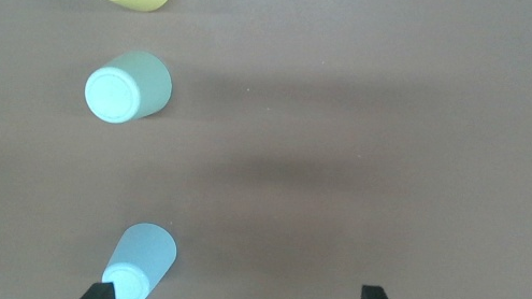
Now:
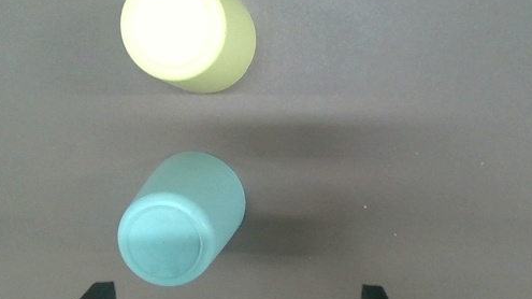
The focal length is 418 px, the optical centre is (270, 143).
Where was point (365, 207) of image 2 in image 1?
[249, 89]
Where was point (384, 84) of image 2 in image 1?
[258, 8]
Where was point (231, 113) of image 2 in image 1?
[161, 25]
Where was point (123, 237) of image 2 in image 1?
[87, 92]
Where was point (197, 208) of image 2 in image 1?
[129, 76]
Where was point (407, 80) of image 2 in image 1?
[274, 5]
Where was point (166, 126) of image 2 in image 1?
[119, 33]
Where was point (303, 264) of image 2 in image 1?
[210, 126]
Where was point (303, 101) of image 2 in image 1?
[207, 18]
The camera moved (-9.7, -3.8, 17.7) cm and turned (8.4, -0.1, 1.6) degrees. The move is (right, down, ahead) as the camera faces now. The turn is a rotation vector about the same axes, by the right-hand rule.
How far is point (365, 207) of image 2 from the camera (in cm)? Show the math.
Same point in image 1: (249, 89)
Lens distortion: small
Without the rotation = (249, 89) rotated by (-8.4, 0.1, -1.6) degrees = (249, 151)
Shift in x = 249 − 365 = -116 px
Pixels from centre = 249 − 270 = -21 px
Depth = (focal length × move right − pixels from centre × move ahead) / shift = (418 × (-9.7) − (-21) × 17.7) / (-116) = (-4054.6 − (-371.7)) / (-116) = -3682.9 / (-116) = 31.7 cm
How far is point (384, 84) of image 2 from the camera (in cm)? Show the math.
Same point in image 1: (258, 8)
Lens distortion: small
Without the rotation = (258, 8) rotated by (-8.4, 0.1, -1.6) degrees = (256, 73)
Shift in x = 256 − 384 = -128 px
Pixels from centre = 256 − 270 = -14 px
Depth = (focal length × move right − pixels from centre × move ahead) / shift = (418 × (-9.7) − (-14) × 17.7) / (-128) = (-4054.6 − (-247.8)) / (-128) = -3806.8 / (-128) = 29.7 cm
